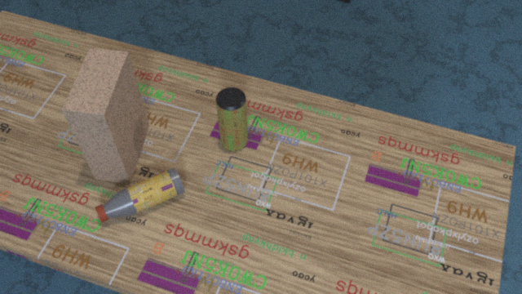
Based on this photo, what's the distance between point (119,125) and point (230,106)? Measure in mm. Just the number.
191
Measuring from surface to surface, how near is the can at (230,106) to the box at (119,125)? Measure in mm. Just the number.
147
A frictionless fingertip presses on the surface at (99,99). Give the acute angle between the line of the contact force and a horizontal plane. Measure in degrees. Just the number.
90
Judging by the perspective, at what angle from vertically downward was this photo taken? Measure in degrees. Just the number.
35
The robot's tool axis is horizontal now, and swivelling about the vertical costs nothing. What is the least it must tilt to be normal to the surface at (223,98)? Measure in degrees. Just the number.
89
